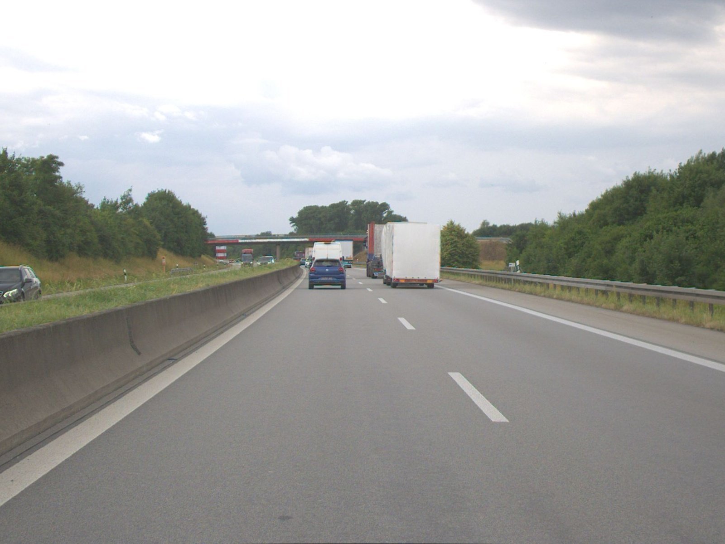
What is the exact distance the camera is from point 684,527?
28.4ft

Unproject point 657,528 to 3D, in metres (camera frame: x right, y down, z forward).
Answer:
(1.64, 1.42, 8.66)

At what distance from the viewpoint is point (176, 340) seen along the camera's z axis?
22.8 m

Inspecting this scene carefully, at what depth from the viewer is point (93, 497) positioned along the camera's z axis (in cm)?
965

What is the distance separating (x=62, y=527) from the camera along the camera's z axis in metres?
8.55

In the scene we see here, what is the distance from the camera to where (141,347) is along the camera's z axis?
1952 cm

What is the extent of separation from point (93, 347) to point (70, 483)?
6200mm

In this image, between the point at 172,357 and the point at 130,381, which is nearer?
the point at 130,381

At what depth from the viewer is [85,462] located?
11.2m

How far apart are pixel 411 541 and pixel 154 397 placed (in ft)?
28.0

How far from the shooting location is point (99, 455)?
457 inches

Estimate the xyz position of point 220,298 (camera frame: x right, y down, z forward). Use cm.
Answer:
(-289, 55, 3155)

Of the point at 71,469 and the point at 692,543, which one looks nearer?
the point at 692,543

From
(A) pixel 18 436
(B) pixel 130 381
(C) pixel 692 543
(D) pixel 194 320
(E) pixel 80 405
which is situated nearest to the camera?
(C) pixel 692 543

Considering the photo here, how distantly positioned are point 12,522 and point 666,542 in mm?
3592

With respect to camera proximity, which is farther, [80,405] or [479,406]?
[479,406]

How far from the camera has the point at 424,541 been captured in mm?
8167

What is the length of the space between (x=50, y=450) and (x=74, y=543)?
3917 millimetres

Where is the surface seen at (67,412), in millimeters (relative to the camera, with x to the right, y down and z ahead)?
(-2608, 1232, 13721)

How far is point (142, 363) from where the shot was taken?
1876cm

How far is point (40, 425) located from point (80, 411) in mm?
1642

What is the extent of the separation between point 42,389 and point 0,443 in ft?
7.56

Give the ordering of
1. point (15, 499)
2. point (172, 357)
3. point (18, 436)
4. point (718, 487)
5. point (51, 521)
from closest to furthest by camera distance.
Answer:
point (51, 521)
point (15, 499)
point (718, 487)
point (18, 436)
point (172, 357)
